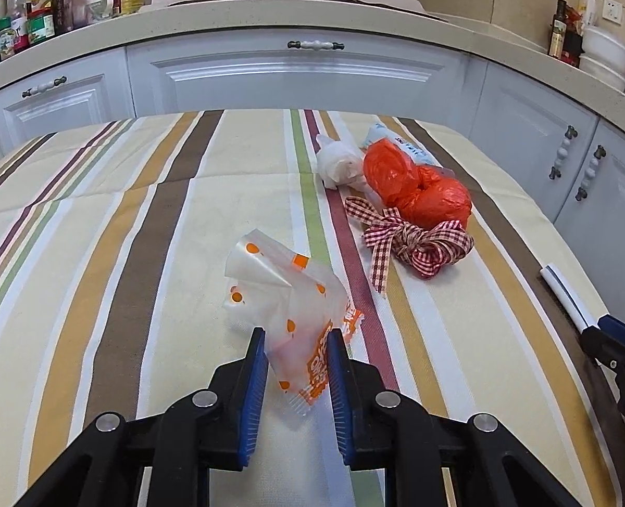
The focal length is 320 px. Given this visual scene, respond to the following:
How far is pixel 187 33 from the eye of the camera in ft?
1.593

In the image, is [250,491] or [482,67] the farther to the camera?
[482,67]

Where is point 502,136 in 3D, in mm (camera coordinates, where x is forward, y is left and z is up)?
(625, -449, 276)

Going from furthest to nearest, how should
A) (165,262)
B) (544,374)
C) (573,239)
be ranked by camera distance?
1. (573,239)
2. (165,262)
3. (544,374)

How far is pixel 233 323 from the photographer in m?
0.165

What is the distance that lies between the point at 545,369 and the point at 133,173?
37.9cm

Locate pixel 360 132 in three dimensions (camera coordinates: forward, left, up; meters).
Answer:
(0.378, -0.060, 0.150)

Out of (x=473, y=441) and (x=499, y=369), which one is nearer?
(x=473, y=441)

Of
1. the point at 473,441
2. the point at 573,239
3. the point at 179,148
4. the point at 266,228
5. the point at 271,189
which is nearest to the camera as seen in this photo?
the point at 473,441

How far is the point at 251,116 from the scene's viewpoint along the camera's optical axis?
15.93 inches

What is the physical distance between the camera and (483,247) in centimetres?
22.9

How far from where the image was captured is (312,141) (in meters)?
0.349

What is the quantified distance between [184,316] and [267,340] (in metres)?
0.073

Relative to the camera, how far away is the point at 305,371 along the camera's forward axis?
120 mm

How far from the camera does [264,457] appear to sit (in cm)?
11.5

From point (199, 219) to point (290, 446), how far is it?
6.71 inches

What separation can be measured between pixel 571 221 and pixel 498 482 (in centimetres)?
65.6

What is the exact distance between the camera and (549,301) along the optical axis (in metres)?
0.191

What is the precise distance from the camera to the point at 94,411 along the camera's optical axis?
0.381ft

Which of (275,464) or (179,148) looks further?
(179,148)

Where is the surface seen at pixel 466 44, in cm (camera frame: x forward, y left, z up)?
(60.3, -38.4, 51.6)

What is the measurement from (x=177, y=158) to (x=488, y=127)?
715 mm

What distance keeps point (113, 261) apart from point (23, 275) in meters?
0.087
